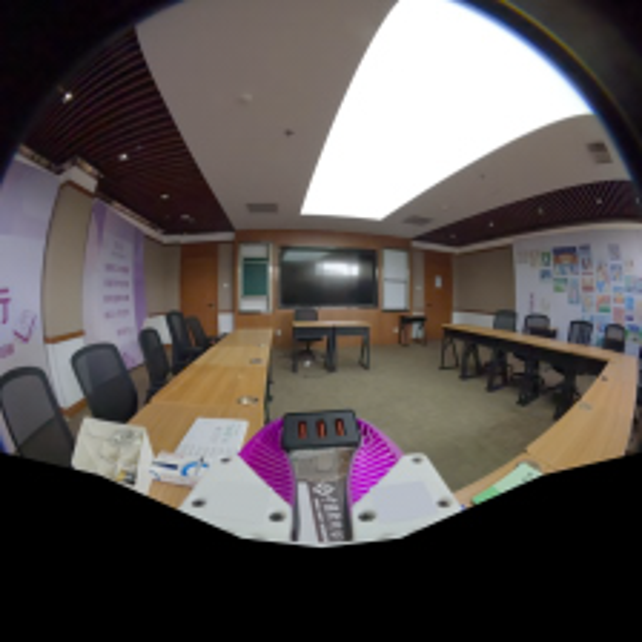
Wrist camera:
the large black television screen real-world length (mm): 2115
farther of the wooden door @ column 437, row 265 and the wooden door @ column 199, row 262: wooden door @ column 437, row 265
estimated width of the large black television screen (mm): 1236
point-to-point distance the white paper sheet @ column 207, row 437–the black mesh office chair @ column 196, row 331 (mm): 2518
